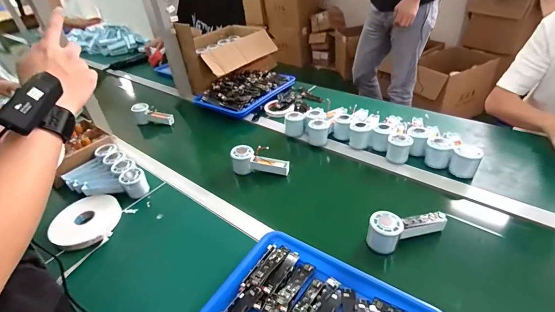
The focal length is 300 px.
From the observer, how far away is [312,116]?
35.14 inches

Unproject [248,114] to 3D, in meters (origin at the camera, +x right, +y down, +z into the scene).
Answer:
(-0.099, -0.144, 1.055)

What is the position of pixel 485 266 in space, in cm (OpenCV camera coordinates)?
(90.8, 48.4, 132.6)

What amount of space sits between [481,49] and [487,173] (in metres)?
2.152

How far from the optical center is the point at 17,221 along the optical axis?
0.307m

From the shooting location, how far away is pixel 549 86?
0.858 m

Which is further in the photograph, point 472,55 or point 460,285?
point 472,55

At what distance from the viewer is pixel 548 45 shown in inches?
32.67

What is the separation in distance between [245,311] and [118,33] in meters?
2.052

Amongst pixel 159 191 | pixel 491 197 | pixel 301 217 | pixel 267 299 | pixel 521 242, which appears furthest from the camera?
pixel 521 242

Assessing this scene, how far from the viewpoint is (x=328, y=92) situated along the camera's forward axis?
1157mm

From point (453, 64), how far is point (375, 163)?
1.900 meters

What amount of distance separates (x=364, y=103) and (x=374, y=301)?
720 millimetres

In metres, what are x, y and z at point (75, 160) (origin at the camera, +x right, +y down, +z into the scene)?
(-0.564, 0.012, 0.850)

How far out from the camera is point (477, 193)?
681 mm

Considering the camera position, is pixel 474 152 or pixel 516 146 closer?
pixel 474 152

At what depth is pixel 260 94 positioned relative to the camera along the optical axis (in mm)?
1105

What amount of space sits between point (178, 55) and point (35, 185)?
931mm

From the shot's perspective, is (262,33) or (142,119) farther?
(262,33)

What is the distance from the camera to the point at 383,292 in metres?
0.498

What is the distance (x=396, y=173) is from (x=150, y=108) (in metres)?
0.851

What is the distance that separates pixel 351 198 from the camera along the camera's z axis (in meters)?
0.944

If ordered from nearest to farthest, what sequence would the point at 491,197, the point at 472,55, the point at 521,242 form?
the point at 491,197 < the point at 521,242 < the point at 472,55
